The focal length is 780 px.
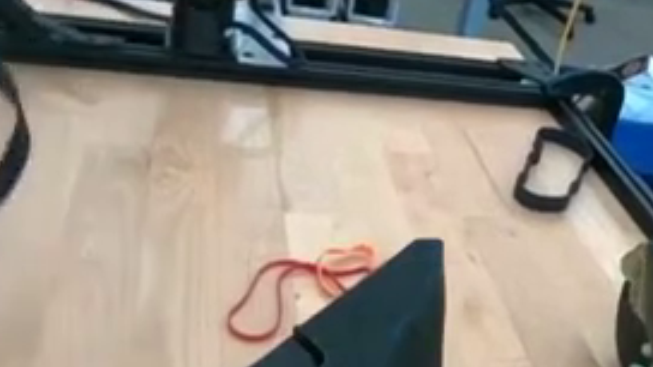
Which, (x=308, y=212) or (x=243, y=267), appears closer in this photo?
(x=243, y=267)

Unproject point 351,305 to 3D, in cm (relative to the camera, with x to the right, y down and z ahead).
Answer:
(0.3, 1.3, 8.4)

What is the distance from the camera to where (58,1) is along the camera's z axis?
81.1 cm

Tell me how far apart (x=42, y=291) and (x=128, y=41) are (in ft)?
1.086

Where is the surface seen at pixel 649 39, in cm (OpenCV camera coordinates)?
(147.4, -65.7, 333.4)

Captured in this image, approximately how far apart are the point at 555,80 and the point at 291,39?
0.280 metres

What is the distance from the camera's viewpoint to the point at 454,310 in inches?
20.16

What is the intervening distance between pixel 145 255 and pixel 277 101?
0.246 meters

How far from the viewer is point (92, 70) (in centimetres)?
72.1

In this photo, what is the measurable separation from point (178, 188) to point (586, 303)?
304 millimetres

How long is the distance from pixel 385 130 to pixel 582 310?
0.258 m

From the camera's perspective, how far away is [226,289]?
19.87 inches

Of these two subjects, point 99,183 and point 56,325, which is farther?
point 99,183

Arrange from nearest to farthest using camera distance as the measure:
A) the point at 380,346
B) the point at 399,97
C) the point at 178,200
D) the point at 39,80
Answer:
the point at 380,346
the point at 178,200
the point at 39,80
the point at 399,97

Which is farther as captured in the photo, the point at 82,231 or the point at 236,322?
the point at 82,231

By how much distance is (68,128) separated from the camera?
2.087ft

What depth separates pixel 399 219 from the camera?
0.592m

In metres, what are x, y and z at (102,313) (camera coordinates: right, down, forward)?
(-0.123, 0.072, 0.475)

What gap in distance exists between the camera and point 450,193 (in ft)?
2.084

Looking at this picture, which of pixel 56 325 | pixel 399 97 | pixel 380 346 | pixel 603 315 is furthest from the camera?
pixel 399 97

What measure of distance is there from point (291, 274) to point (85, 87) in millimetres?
285

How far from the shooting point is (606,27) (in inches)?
132.68

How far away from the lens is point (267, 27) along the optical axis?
76.6 centimetres
